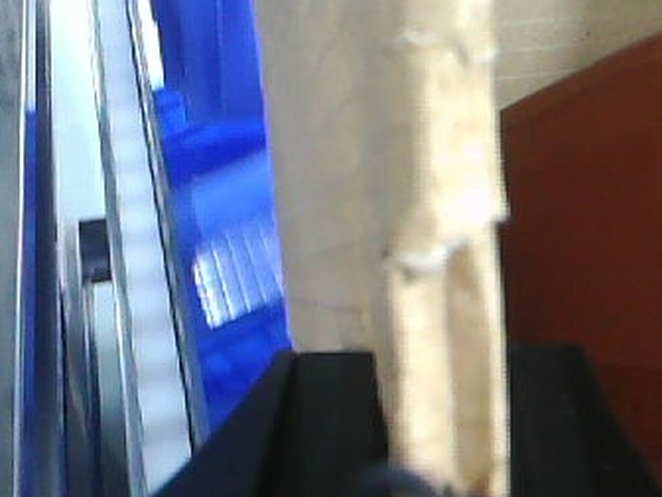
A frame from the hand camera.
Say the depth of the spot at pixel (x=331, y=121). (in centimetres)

Roughly 12.4 cm from the viewpoint.

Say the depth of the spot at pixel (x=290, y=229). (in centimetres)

Roughly 18.1 cm from the viewpoint.

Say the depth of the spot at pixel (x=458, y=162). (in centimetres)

Roughly 8.1 cm from the viewpoint.

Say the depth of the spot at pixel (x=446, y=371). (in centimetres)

Roughly 8.5 cm from the viewpoint.

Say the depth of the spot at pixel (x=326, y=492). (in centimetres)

Roughly 9.2 cm from the viewpoint.

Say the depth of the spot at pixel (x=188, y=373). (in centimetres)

Roughly 53.2 cm from the viewpoint.

